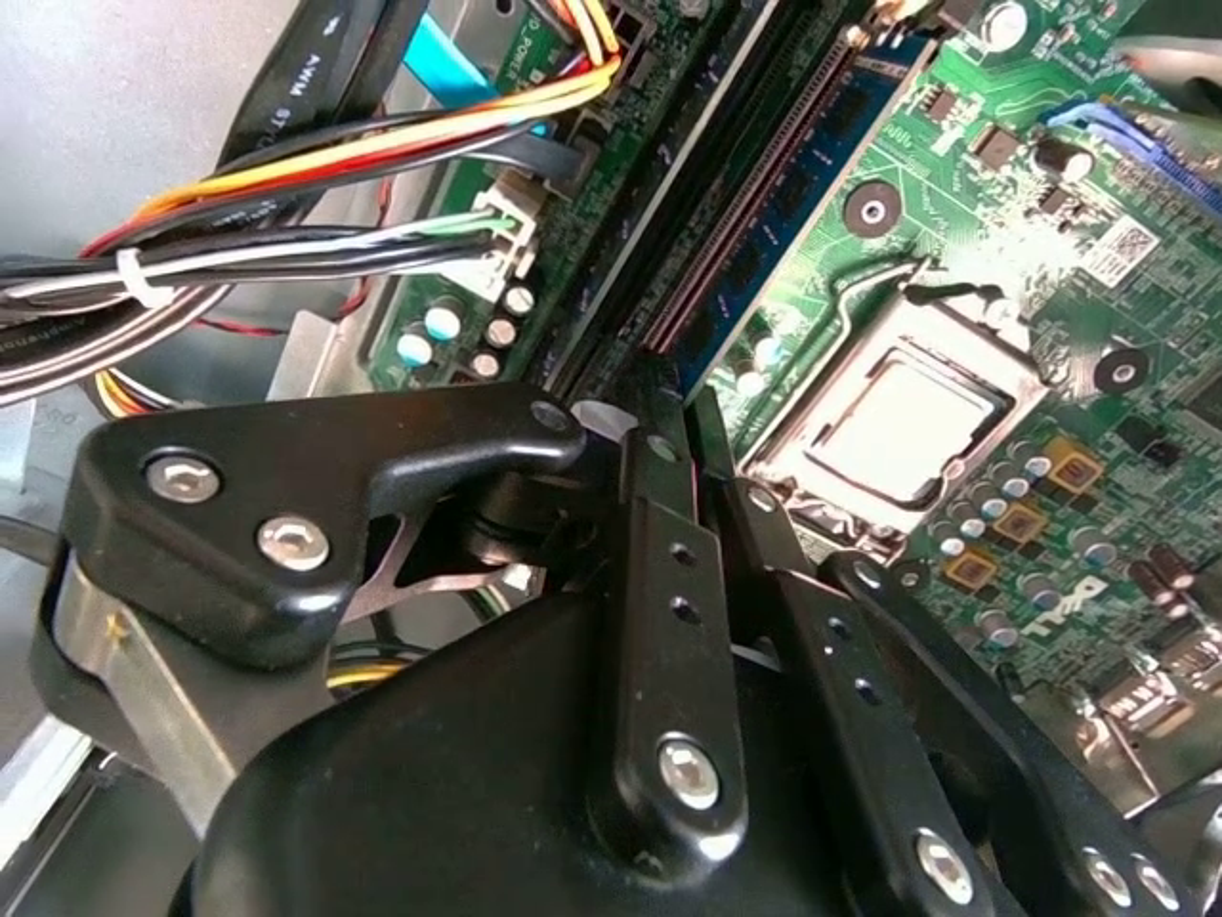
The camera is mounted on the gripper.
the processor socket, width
Roughly 5.7 cm.
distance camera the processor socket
Roughly 17.5 cm.
